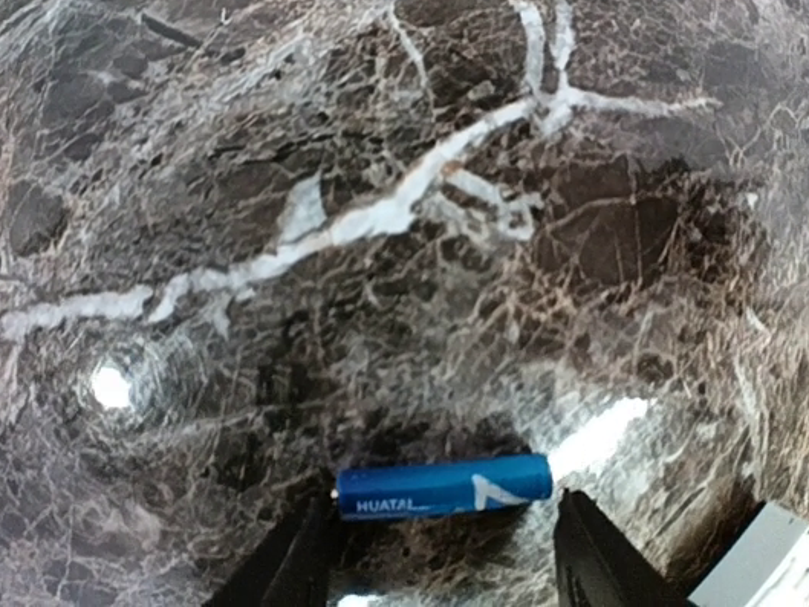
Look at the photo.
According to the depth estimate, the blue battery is 91 millimeters from the camera.
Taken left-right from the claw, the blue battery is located 4 millimeters left.
